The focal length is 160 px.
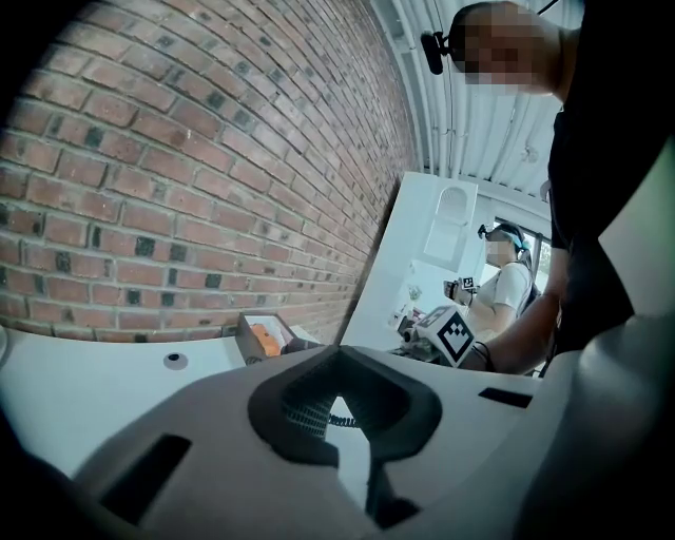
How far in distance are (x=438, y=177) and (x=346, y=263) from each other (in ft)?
3.093

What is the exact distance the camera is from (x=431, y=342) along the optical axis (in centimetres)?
19.3

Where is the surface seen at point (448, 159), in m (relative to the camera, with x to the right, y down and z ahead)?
(1.287, -1.228, 1.405)

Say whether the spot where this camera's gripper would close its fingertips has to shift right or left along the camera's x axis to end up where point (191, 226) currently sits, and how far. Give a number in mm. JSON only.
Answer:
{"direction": "left", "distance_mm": 340}

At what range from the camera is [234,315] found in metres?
0.452

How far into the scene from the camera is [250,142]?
316 mm

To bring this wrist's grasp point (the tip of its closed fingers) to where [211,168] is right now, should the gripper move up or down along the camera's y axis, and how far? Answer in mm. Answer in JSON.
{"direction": "up", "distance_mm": 277}

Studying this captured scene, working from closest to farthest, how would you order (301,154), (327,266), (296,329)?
(301,154), (296,329), (327,266)

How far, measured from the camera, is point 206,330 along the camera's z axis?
0.378 m

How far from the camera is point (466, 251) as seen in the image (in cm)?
183.6

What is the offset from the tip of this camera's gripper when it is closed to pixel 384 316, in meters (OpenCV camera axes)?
(0.325, 0.301, 0.951)

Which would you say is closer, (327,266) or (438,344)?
(438,344)

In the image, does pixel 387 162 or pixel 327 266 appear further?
pixel 387 162

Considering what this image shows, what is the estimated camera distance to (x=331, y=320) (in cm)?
104.8

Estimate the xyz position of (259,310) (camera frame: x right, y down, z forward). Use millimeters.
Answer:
(-277, 160, 533)

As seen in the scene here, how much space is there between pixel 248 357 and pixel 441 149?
2.144 metres

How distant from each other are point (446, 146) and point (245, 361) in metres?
2.199

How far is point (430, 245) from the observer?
38.33 inches

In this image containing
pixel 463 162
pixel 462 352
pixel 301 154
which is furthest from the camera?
pixel 463 162

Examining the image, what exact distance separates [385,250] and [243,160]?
992 mm

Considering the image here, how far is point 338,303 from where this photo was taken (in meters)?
1.034

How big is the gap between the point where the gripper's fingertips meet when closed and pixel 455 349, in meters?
0.182

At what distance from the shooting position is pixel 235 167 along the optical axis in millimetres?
317

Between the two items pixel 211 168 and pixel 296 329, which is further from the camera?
pixel 296 329

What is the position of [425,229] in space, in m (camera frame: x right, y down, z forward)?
(0.608, -0.254, 0.996)

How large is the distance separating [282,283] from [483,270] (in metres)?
2.706

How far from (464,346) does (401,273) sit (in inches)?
35.54
